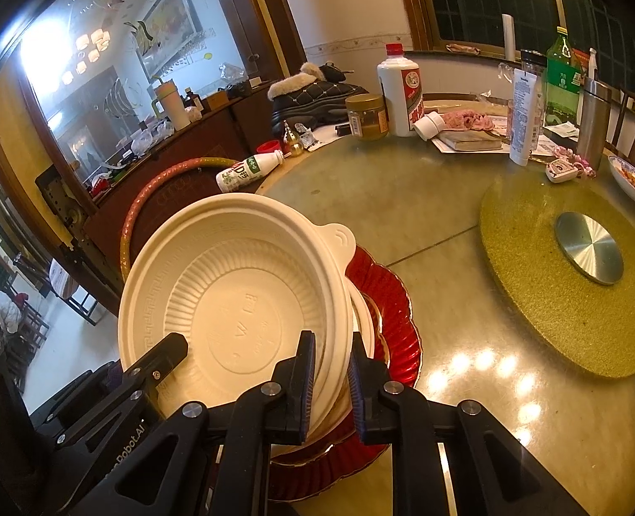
> Please estimate how far point (328, 401) lies from point (306, 239). Measure in centimeters.
7.3 cm or so.
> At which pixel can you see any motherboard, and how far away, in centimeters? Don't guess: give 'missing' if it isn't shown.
missing
> Camera distance of the red plate at (385, 315)? Measure in centimeters. Don't guess: give 'missing' if it isn't shown.
Somewhere near 16.2 cm.
